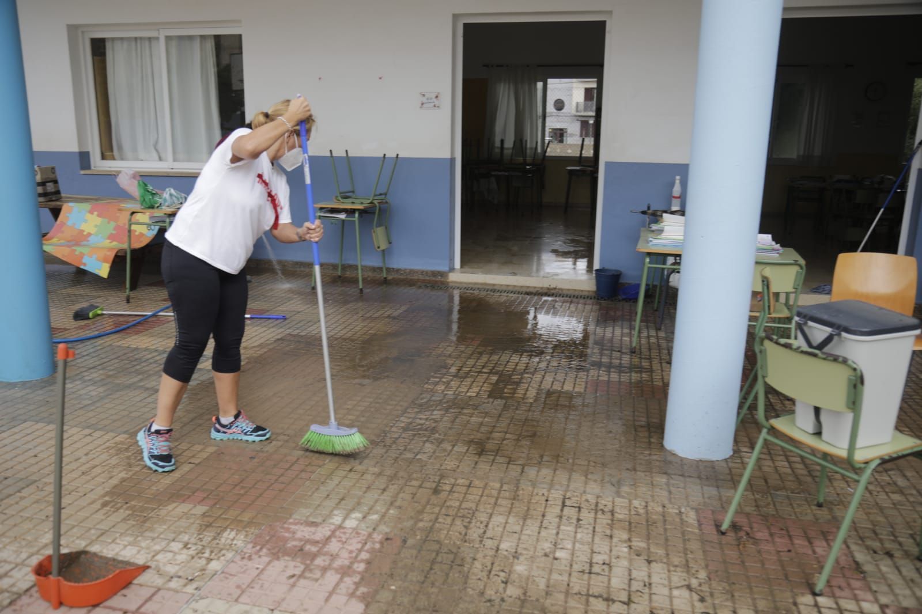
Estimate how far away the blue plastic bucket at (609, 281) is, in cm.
653.9
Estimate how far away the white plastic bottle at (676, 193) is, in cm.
629.7
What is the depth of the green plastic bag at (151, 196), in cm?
634.8
